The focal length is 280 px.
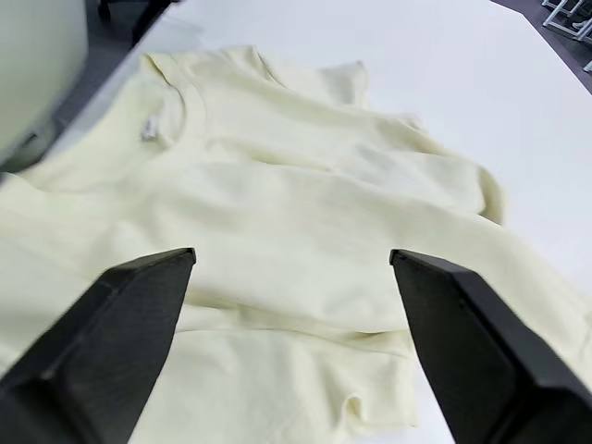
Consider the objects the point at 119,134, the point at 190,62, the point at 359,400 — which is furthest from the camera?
the point at 190,62

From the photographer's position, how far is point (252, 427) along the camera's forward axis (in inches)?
5.39

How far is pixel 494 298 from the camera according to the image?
64 mm

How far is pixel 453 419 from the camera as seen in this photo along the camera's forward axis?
2.60 inches

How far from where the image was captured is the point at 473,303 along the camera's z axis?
2.40 inches

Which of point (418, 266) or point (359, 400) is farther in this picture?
point (359, 400)

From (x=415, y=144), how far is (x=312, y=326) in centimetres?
21.8

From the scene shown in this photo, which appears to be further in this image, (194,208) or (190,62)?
(190,62)

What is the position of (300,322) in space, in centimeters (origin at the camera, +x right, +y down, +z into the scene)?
(0.3, 5.0, 16.6)

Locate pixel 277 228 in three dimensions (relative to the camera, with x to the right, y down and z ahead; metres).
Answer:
(-0.012, -0.007, 0.193)

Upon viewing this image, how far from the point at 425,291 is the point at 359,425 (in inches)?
4.29

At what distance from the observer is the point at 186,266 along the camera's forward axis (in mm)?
95

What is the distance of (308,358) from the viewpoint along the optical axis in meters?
0.157

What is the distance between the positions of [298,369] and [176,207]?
0.406 ft

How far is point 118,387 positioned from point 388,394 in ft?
0.464

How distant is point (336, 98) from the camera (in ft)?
0.953

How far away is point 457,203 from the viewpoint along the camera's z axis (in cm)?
25.0

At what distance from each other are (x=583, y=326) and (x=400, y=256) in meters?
0.227

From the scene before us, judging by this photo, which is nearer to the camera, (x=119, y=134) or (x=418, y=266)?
(x=418, y=266)

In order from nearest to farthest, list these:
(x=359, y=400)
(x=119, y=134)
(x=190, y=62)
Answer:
(x=359, y=400), (x=119, y=134), (x=190, y=62)

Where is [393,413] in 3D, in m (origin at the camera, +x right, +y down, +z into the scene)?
(0.054, 0.096, 0.153)

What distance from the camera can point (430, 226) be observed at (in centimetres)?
22.0
